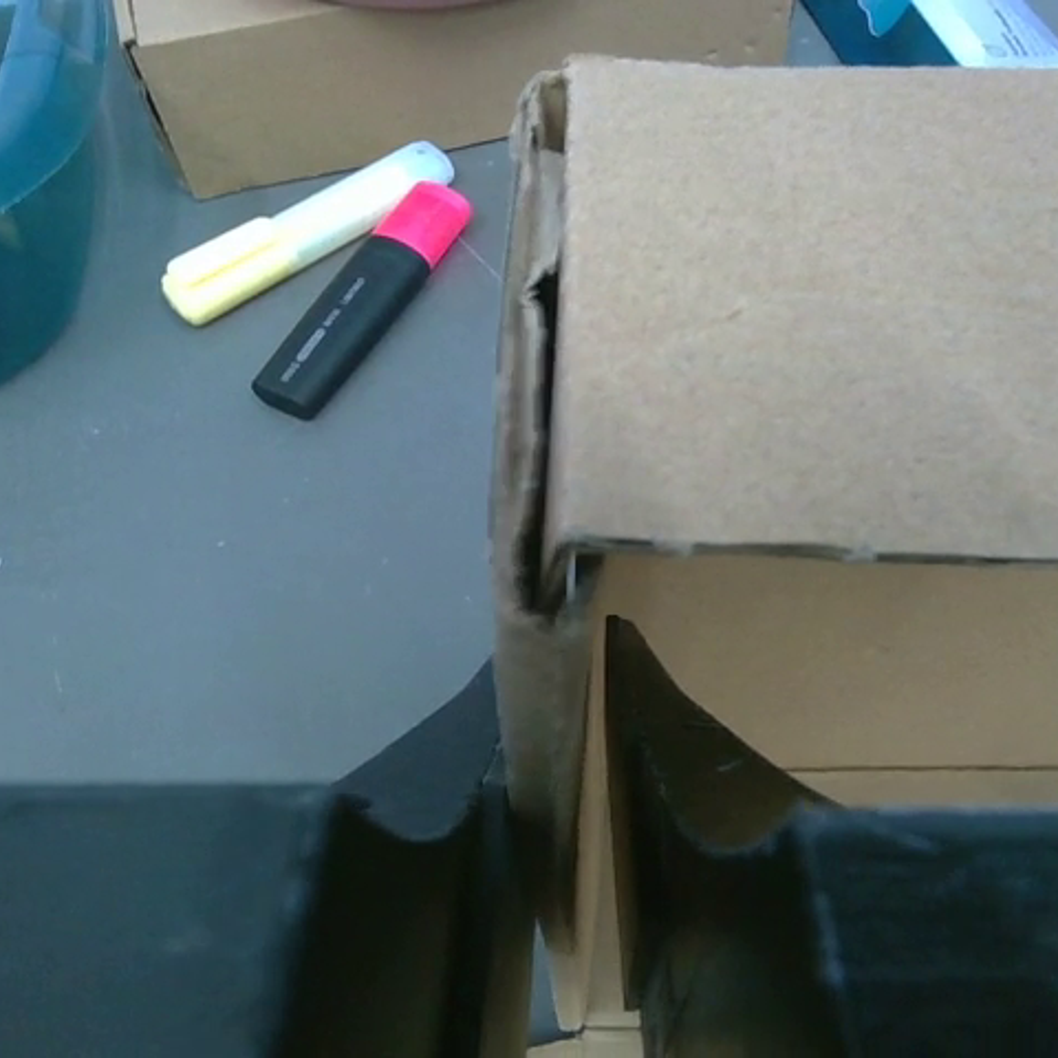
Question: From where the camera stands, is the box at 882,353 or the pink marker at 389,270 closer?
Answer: The box

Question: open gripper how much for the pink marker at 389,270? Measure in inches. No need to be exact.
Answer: Approximately 1in

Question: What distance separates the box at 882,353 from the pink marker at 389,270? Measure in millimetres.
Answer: Approximately 256mm

